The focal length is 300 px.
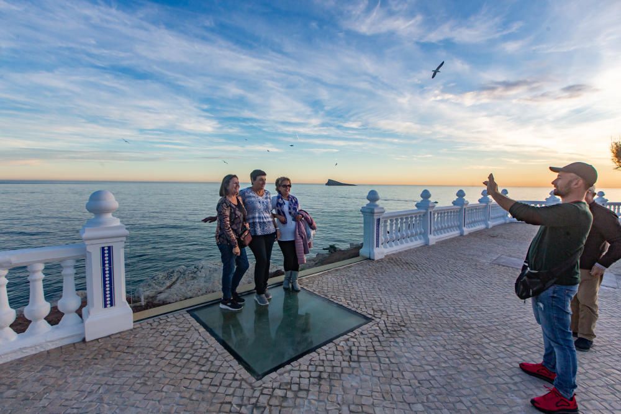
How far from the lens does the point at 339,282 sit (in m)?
5.22

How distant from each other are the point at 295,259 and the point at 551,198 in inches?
657

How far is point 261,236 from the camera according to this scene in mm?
4070

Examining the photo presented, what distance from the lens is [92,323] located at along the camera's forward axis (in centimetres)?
324

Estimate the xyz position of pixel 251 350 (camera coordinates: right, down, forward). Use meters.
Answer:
(-0.61, 1.49, 3.06)

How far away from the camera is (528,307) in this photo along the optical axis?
13.7 feet

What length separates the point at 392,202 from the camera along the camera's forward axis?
76000mm

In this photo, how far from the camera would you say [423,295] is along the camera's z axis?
4.66 m

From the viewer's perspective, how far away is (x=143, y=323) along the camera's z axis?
3.60 metres

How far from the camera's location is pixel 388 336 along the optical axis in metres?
3.36

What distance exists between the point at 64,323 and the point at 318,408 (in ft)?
9.63

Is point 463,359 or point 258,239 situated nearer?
point 463,359

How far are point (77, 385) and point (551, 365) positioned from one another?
4.09 meters

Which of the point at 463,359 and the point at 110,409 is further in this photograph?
the point at 463,359

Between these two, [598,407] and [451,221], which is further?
[451,221]

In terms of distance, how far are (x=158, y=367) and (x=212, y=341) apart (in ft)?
1.93

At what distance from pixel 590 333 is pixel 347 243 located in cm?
1789

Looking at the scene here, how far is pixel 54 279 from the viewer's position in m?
12.0

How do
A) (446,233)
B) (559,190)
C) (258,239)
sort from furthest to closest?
(446,233)
(258,239)
(559,190)

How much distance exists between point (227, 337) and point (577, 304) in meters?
3.85

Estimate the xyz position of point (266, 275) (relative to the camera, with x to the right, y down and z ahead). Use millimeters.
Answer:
(-633, 996, 4273)

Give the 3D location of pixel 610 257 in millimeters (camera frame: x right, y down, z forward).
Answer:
(2954, 496, 2916)

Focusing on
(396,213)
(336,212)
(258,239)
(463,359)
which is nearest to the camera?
(463,359)
